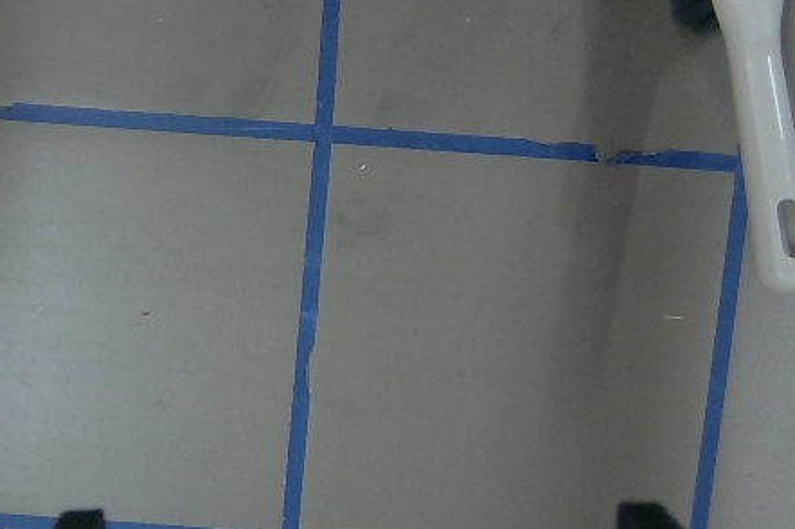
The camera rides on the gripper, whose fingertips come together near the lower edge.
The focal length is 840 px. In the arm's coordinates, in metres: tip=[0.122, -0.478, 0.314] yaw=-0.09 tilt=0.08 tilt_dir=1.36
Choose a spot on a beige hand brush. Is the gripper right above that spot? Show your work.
Beige hand brush: pixel (750, 9)
Going straight down, the gripper lands at: (316, 314)
Gap right in the picture ≈ 0.210 m
Gap up in the picture ≈ 0.152 m
Picture right, in the arm's axes = (cos(yaw), sin(yaw)) = (cos(-0.09), sin(-0.09)) = (0.996, -0.090)
Picture up, in the arm's axes = (-sin(yaw), cos(yaw)) = (0.090, 0.996)
Move = gap right · picture right + gap up · picture up = 0.210 · (0.996, -0.090) + 0.152 · (0.090, 0.996) = (0.223, 0.132) m
Target = tip + move = (0.122, -0.478) + (0.223, 0.132) = (0.345, -0.346) m
Length of the move = √(0.223² + 0.132²) = 0.259 m
Lined up (within 0.02 m)? 0.259 ≥ 0.02, so no
